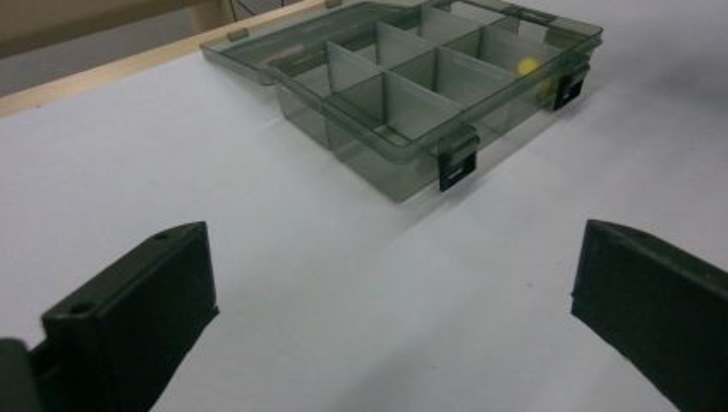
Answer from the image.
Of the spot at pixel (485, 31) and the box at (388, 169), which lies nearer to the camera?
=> The box at (388, 169)
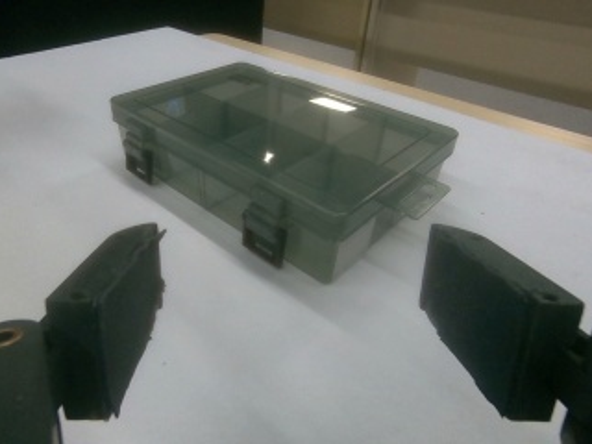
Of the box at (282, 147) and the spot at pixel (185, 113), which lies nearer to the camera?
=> The box at (282, 147)
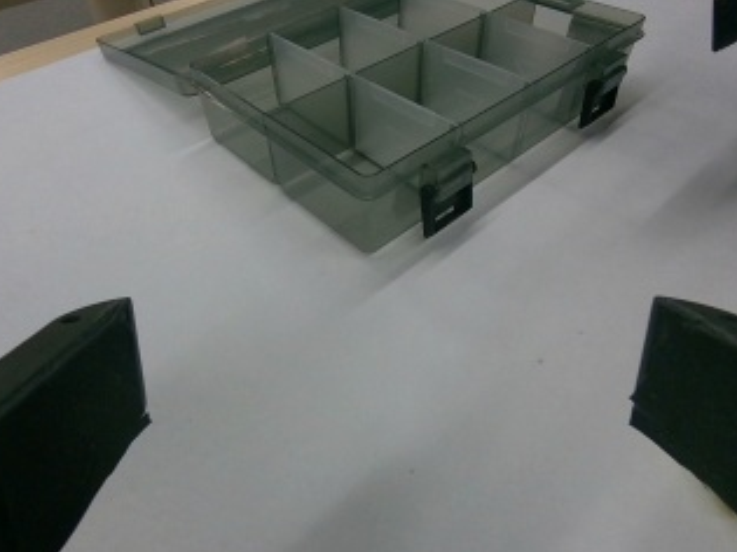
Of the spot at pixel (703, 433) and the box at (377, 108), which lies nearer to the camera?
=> The spot at pixel (703, 433)
